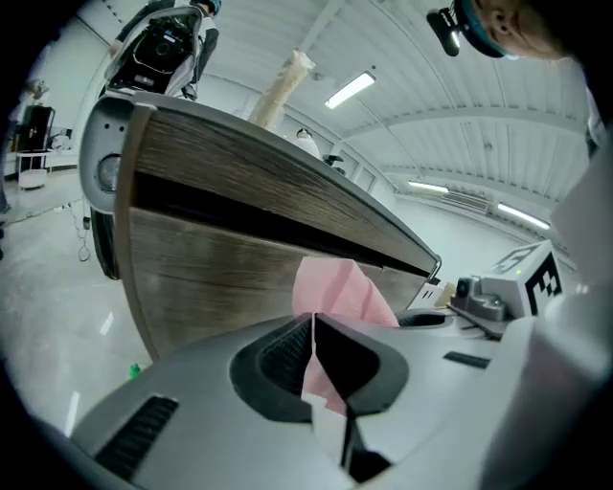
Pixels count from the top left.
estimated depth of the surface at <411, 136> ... 2.13 meters
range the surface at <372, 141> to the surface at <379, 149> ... 0.39 meters
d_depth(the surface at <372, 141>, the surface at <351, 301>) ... 2.89 meters
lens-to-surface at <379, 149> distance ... 3.24 meters
